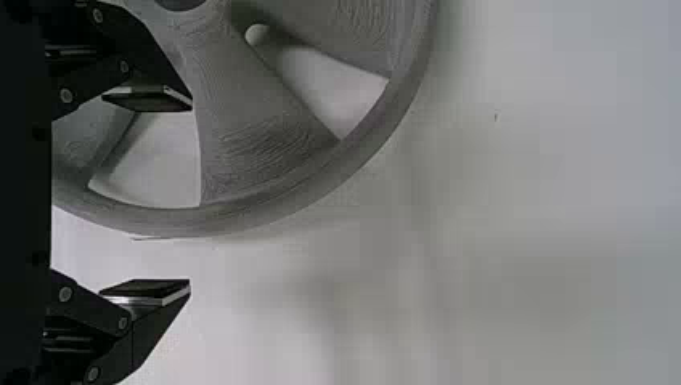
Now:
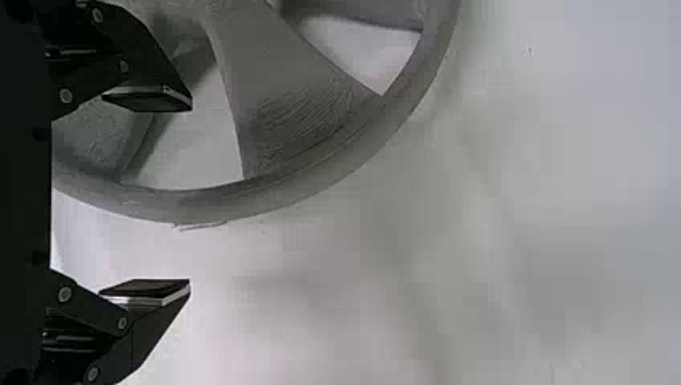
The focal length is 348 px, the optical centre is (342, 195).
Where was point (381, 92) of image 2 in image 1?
[341, 137]
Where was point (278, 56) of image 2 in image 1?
[248, 92]
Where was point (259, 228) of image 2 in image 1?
[215, 241]
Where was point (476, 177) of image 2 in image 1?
[415, 228]
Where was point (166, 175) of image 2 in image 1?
[140, 179]
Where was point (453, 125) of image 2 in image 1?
[405, 176]
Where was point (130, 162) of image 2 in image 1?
[111, 162]
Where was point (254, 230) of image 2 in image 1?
[210, 242]
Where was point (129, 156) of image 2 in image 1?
[109, 158]
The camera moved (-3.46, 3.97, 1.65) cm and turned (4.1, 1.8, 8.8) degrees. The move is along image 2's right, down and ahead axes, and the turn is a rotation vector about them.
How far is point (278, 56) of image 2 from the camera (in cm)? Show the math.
In image 1: (248, 92)
Lens distortion: small
Without the rotation = (248, 92) rotated by (-4.1, -1.8, -8.8) degrees = (225, 134)
Disparity in y = 134 − 56 = 78 px
Pixels from centre = 134 − 195 = -61 px
Depth = (focal length × move down − pixels from centre × move ahead) / disparity = (348 × 3.97 − (-61) × 1.65) / 78 = (1381.56 − (-100.65)) / 78 = 1482.21 / 78 = 19.0 cm
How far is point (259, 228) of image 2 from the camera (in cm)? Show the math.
In image 1: (215, 241)
Lens distortion: small
Without the rotation = (215, 241) rotated by (-4.1, -1.8, -8.8) degrees = (211, 288)
Disparity in y = 288 − 228 = 60 px
Pixels from centre = 288 − 195 = 93 px
Depth = (focal length × move down − pixels from centre × move ahead) / disparity = (348 × 3.97 − 93 × 1.65) / 60 = (1381.56 − 153.45) / 60 = 1228.11 / 60 = 20.5 cm
